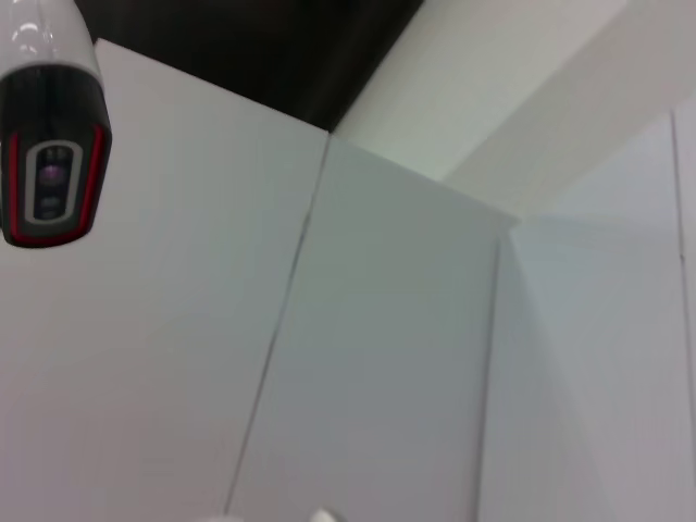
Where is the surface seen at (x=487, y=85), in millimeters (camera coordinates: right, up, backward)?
(410, 550, -2047)

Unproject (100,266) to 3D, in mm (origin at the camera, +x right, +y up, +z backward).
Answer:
(-353, -6, -919)

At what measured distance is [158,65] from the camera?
3.453 feet

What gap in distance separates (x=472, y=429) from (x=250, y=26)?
334.6 cm

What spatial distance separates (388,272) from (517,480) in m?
0.379

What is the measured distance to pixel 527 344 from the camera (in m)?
1.079

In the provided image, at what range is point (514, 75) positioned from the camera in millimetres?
1879

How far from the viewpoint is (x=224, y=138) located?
1058mm

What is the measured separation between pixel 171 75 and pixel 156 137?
0.116 m

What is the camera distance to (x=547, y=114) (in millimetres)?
1612

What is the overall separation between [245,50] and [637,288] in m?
3.583

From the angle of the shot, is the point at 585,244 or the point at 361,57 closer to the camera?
the point at 585,244

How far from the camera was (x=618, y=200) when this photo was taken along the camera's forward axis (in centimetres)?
98.1

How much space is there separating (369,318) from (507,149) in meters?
0.882

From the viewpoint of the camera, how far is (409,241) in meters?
1.149

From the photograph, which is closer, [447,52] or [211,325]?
[211,325]

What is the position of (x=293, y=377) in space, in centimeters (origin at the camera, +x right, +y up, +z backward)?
(-9.2, -17.1, -97.7)

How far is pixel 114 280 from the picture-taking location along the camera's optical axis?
3.019ft

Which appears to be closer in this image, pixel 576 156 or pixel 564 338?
pixel 564 338

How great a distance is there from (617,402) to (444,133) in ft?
5.165

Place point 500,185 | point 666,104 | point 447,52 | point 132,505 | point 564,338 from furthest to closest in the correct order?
1. point 447,52
2. point 500,185
3. point 666,104
4. point 564,338
5. point 132,505

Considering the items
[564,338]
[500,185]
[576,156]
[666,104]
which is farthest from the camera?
[500,185]

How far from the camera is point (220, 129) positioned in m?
1.059
